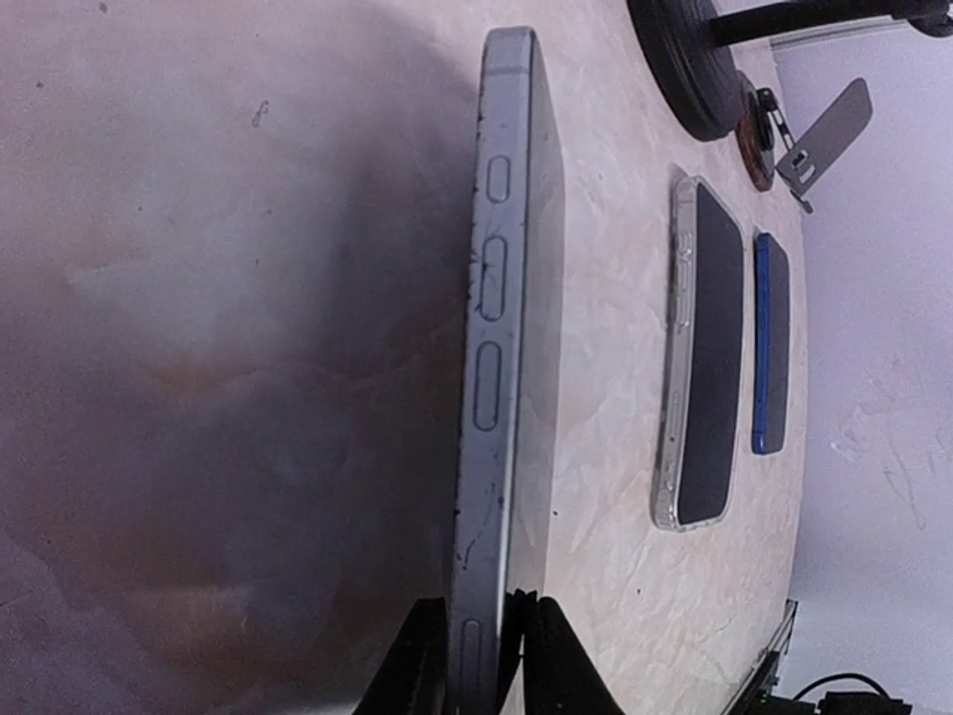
Which is it for the phone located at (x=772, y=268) to reach the black stand located at (x=687, y=40): farther from the camera, or closer to it? Answer in JSON.
=> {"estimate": "closer"}
Which sideways direction is away from the black stand located at (x=687, y=40) for the gripper, left or right? Answer in JSON.
=> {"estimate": "left"}
which way would the phone have to go, left or right, to be in the middle of the frame horizontally? Answer in JSON.
=> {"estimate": "left"}
Tell me whether the phone needs to go down or up in the image to reach the black stand located at (x=687, y=40). Answer in JSON.
=> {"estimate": "up"}
